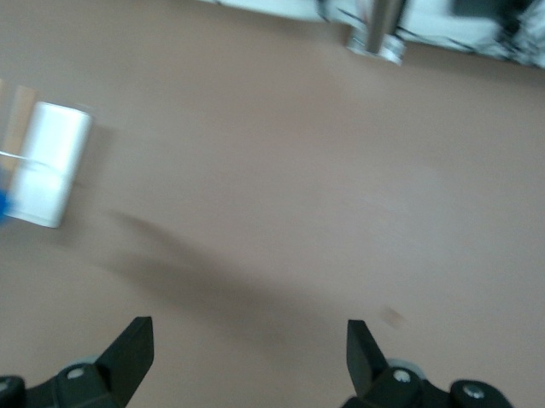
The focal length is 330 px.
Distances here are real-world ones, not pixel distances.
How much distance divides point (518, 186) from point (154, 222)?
2.028 feet

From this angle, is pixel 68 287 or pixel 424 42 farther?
pixel 68 287

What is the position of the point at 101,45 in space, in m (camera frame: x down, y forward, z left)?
(-0.328, 0.681, 0.354)

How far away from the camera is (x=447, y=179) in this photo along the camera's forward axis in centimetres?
53.3

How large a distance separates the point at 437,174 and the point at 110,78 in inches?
25.44

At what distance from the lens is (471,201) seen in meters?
0.522

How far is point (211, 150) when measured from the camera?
60.9cm

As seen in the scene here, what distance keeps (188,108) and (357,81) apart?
0.314m

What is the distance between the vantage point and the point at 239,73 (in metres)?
0.617

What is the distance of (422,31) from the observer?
531 millimetres

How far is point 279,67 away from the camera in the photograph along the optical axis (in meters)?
0.604

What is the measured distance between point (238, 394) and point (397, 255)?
351 millimetres

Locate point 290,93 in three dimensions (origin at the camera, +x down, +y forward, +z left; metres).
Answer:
(-0.199, 0.595, -0.031)

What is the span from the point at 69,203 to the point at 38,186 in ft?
0.261

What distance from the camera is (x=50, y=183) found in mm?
657

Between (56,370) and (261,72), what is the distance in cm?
67.3

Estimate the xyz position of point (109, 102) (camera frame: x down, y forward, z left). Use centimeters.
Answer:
(-20.3, 66.1, 32.6)

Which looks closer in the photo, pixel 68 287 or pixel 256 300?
pixel 256 300

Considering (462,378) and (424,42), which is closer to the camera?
(462,378)

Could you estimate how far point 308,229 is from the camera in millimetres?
560

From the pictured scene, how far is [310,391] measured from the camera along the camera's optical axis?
52.9cm
